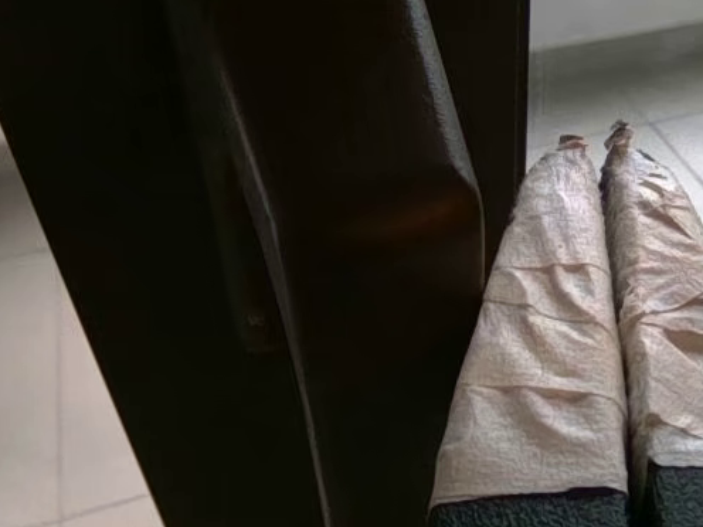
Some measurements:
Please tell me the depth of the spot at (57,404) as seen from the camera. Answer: About 4.7 ft.
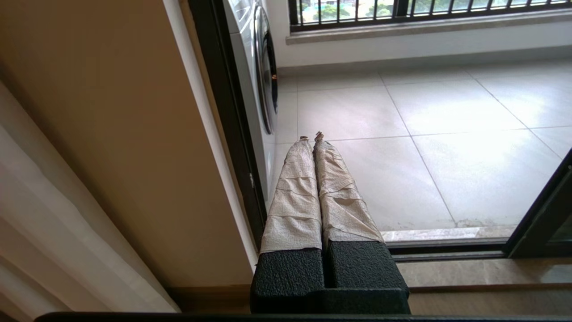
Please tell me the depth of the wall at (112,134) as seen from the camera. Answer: About 1.6 ft.
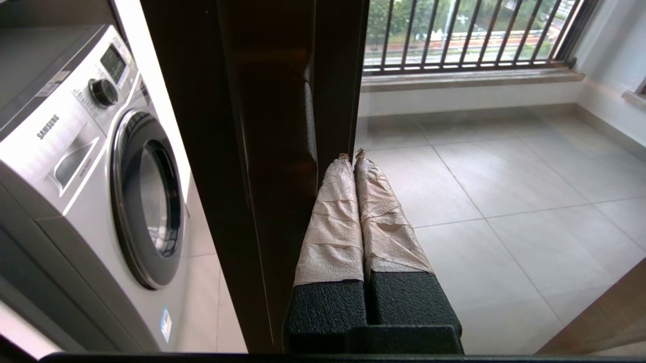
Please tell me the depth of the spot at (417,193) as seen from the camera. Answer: About 5.2 ft.
